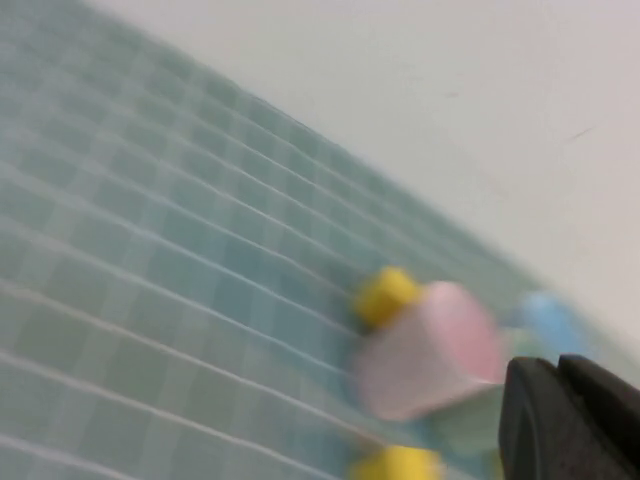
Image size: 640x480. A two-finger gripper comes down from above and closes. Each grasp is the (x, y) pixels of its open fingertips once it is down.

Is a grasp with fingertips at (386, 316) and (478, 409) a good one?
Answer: Yes

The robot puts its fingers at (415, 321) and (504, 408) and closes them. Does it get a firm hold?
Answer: No

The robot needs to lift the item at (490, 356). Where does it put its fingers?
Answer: [[393, 304], [473, 411]]

